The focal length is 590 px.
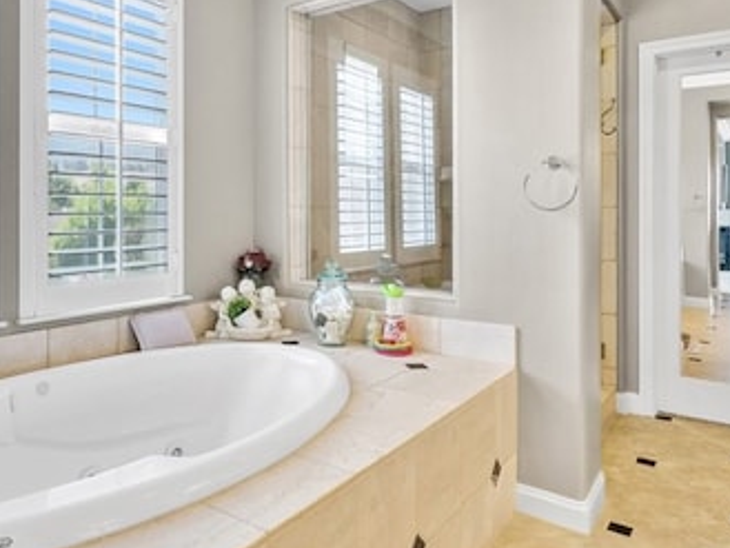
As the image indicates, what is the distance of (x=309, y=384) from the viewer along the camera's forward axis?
205 centimetres

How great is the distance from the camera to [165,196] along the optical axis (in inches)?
97.5

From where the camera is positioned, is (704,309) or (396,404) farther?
(704,309)

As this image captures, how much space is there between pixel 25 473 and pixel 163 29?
5.89 feet

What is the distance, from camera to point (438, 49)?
2530 millimetres

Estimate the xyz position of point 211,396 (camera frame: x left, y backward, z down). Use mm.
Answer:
(600, -2253, 460)

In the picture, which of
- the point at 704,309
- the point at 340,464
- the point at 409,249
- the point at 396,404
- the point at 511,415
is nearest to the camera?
the point at 340,464

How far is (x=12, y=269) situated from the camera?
1.91 m

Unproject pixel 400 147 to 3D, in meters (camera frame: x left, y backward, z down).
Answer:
(-0.15, -2.83, -0.62)

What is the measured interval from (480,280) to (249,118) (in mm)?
1400

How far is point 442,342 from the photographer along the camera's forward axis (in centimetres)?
250

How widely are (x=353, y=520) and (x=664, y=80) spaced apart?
296 centimetres

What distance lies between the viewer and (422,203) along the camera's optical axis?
2.71 metres

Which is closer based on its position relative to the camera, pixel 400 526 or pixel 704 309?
pixel 400 526

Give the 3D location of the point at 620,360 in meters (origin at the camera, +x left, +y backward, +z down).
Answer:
(-1.36, -3.53, 0.45)

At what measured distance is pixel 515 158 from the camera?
2.29 m

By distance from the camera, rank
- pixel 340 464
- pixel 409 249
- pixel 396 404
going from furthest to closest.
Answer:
pixel 409 249 → pixel 396 404 → pixel 340 464

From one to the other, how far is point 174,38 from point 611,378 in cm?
288

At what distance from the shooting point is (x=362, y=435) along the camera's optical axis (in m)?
1.62

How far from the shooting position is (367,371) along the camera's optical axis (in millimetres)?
2223

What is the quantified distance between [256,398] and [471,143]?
4.27ft

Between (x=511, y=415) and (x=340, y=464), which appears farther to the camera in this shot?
(x=511, y=415)

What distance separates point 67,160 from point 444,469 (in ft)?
5.47
